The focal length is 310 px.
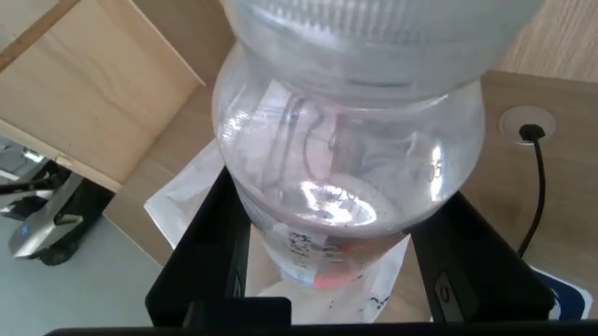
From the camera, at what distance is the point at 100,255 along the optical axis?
1.555m

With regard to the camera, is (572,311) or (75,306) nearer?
(572,311)

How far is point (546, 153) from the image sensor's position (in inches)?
14.21

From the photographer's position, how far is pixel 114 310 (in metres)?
1.353

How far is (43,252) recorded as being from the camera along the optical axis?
1518 millimetres

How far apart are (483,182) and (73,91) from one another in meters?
0.635

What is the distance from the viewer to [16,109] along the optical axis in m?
0.467

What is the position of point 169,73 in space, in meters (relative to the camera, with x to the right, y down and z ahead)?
(-0.257, -0.193, 0.610)

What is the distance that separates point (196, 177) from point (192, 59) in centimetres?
44.1

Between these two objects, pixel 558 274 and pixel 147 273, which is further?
pixel 147 273

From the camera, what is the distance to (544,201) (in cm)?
33.6

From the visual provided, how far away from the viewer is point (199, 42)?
606 mm

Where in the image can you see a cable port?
[526, 126]

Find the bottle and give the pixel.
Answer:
[350,160]

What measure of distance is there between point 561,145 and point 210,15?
23.93 inches

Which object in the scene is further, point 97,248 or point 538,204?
point 97,248

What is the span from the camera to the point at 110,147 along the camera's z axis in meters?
0.587

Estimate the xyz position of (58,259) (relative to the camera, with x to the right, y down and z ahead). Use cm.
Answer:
(-123.3, 46.1, 156.5)

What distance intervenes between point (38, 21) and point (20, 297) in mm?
1762
